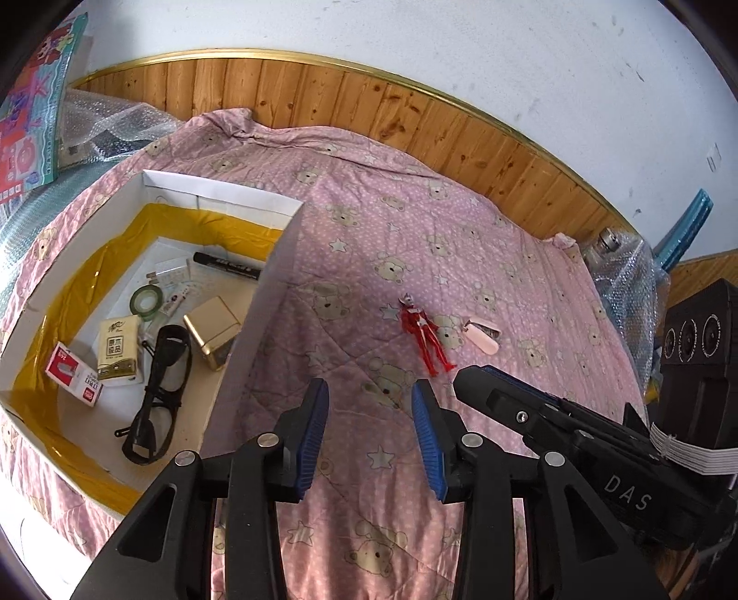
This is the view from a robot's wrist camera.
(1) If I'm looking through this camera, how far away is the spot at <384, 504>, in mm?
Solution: 237
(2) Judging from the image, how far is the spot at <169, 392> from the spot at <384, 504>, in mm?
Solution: 244
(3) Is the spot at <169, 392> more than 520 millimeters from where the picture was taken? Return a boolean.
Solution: False
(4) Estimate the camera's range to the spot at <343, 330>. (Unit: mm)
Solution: 339
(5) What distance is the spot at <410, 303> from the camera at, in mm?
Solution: 390
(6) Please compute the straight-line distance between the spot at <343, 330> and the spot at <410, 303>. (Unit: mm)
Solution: 108
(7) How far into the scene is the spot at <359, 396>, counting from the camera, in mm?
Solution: 298
